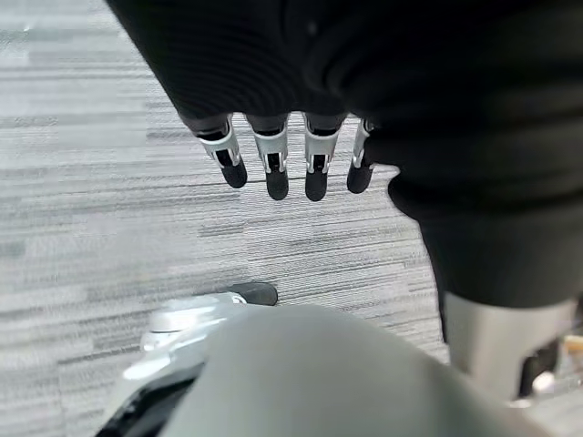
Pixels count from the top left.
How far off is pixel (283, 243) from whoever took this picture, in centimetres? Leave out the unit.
58.9

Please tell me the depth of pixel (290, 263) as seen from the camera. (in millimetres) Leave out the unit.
589

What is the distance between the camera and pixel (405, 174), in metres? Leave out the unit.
0.066

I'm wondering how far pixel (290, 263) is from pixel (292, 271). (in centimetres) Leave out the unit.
1.8

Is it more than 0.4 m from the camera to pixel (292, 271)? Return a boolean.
true

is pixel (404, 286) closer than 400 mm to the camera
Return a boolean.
false

